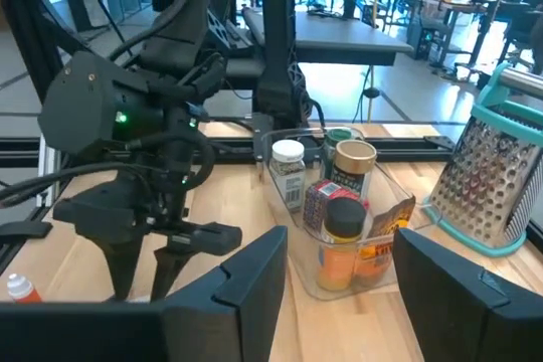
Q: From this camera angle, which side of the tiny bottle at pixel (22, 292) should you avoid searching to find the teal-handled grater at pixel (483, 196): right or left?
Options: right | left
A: left
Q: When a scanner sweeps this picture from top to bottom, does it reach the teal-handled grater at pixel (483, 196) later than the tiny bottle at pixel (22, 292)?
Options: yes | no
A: no
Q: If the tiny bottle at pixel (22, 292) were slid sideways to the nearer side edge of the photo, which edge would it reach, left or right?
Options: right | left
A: left
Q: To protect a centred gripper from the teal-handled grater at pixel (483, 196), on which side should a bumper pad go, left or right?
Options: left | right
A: right
